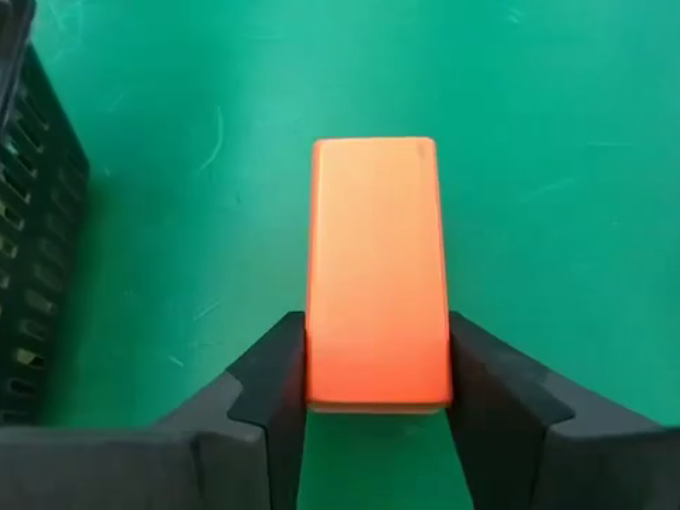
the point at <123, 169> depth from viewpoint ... 15 centimeters
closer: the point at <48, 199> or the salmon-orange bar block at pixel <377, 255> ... The salmon-orange bar block at pixel <377, 255>
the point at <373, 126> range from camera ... 15 centimeters
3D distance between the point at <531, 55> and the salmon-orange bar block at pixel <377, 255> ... 11 centimeters
